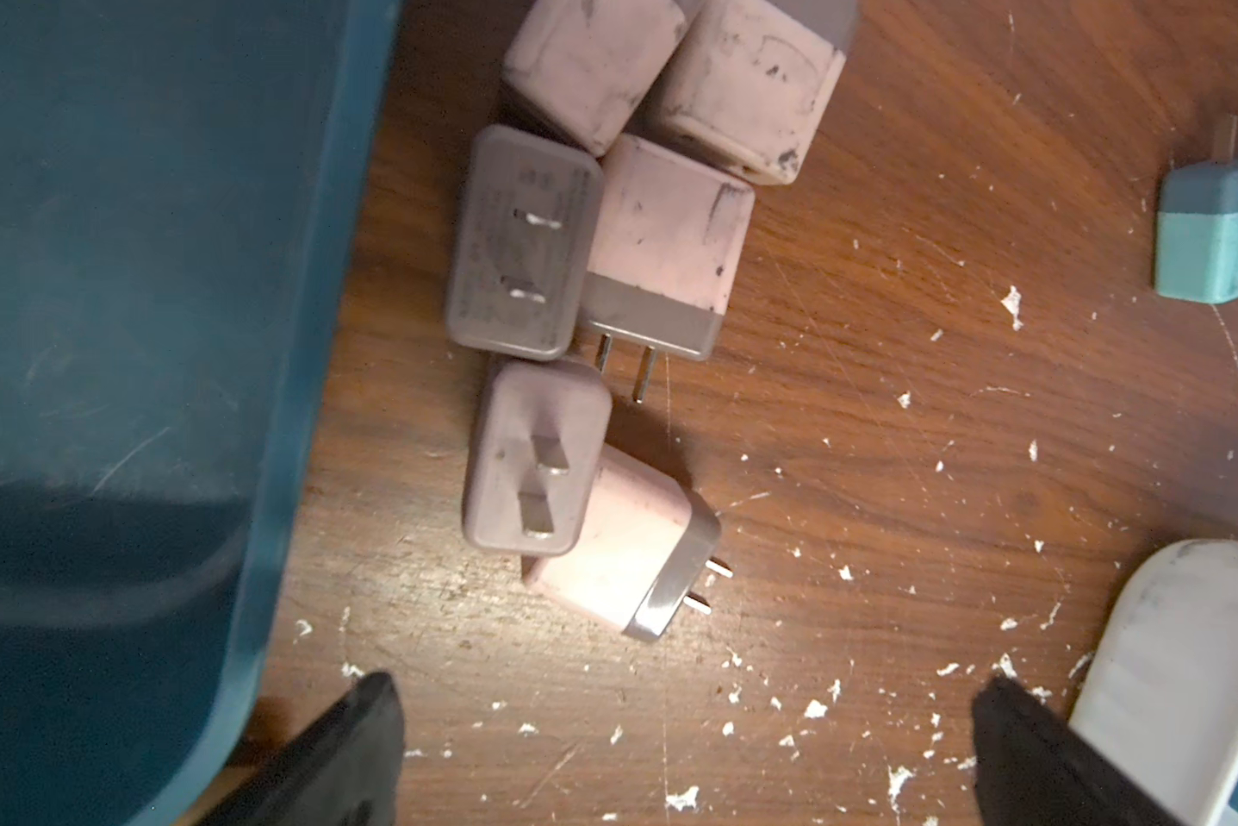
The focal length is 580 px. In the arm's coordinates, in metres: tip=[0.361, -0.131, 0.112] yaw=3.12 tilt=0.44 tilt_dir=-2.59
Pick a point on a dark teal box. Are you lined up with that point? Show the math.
Dark teal box: at (77, 153)
Going straight down, the gripper lands at: (590, 487)
Gap right in the picture ~ -0.102 m
Gap up in the picture ~ 0.079 m
Picture right, in the arm's axes = (cos(yaw), sin(yaw)) = (cos(3.12), sin(3.12)) = (-1.000, 0.022)
Picture up, in the arm's axes = (-sin(yaw), cos(yaw)) = (-0.022, -1.000)
Move = gap right * picture right + gap up * picture up = -0.102 * (-1.000, 0.022) + 0.079 * (-0.022, -1.000) = (0.100, -0.081) m
Target = tip + move = (0.361, -0.131) + (0.100, -0.081) = (0.461, -0.212) m
Distance to move = sqrt(0.100**2 + (-0.081)**2) = 0.129 m
Lined up (within 0.02 m)? 0.129 >= 0.02, so no
